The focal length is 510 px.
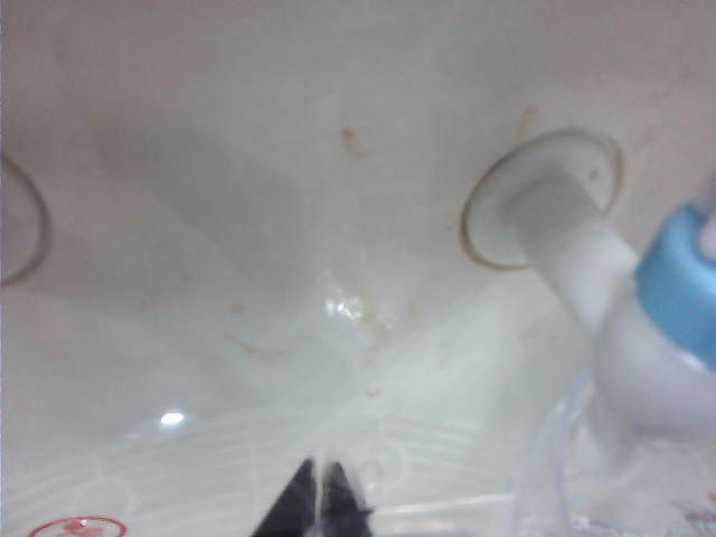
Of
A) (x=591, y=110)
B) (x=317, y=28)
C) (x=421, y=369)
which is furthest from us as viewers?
(x=421, y=369)

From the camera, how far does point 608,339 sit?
0.071 m

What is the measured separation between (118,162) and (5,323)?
40 mm

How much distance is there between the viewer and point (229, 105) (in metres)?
0.073

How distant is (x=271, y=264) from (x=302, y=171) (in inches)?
0.82

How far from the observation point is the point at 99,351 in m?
0.100

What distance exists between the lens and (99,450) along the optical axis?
0.122 meters

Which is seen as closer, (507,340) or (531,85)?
(531,85)

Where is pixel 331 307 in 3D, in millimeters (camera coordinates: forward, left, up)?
(108, 8, -8)

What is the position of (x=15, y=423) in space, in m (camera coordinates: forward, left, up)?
(0.108, 0.075, -0.033)

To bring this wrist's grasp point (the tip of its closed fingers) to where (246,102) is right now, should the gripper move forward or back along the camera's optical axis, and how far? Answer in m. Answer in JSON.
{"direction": "back", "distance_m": 0.021}

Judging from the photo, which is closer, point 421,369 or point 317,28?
point 317,28

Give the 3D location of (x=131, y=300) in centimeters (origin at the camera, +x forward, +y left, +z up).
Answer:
(9.3, 4.3, -0.6)

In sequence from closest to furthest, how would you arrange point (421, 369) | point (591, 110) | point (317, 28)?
point (317, 28) → point (591, 110) → point (421, 369)

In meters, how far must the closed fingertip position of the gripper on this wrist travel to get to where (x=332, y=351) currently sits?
0.030

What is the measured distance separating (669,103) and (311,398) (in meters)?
0.101

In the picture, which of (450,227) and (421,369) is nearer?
(450,227)

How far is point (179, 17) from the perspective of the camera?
64 mm

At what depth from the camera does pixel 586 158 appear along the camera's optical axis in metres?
0.096

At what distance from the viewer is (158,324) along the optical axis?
0.099m

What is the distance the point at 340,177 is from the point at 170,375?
0.059 metres

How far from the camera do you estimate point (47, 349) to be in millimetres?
96

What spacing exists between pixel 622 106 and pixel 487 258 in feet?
0.124

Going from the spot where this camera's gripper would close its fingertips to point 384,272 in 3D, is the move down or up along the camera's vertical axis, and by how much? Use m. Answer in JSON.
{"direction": "up", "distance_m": 0.037}

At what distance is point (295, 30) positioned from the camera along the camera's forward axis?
0.069 metres

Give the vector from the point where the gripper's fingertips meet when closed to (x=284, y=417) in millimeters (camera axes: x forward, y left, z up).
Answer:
(38, 12, -1)
